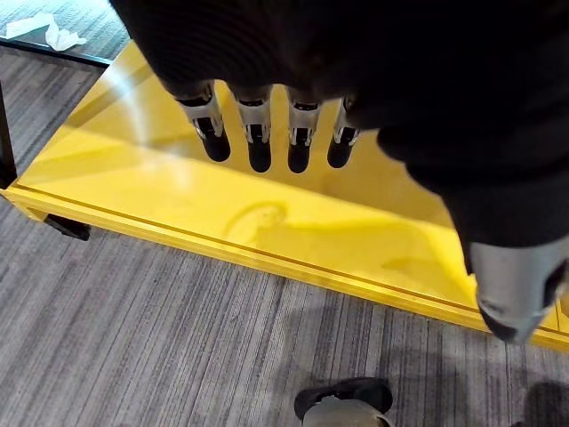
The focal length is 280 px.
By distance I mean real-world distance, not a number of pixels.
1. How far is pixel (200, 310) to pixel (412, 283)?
~40.7 cm
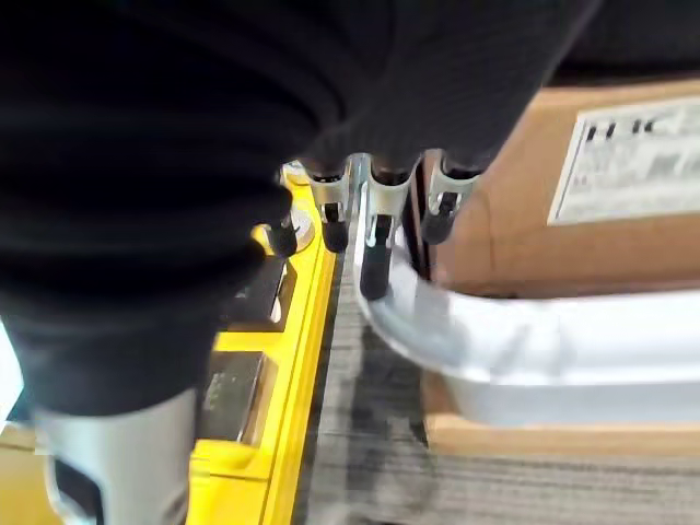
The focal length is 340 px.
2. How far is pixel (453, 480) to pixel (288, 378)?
~27.0 cm
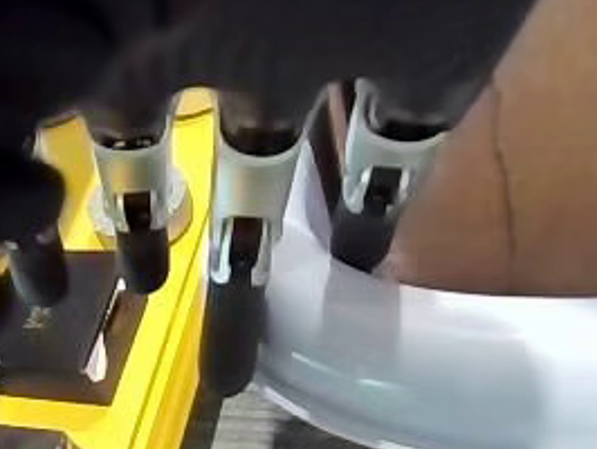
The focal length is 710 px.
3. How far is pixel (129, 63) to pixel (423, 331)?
~9.4 cm
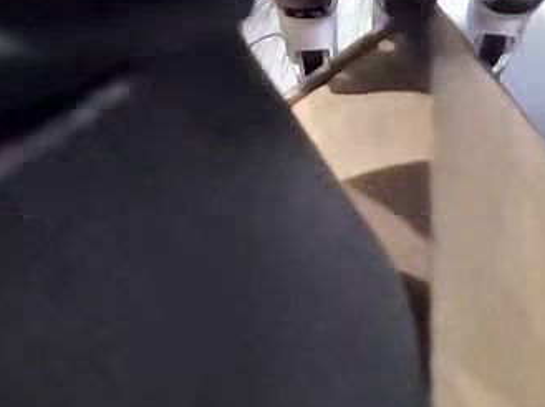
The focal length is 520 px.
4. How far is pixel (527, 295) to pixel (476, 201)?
~1.7 cm
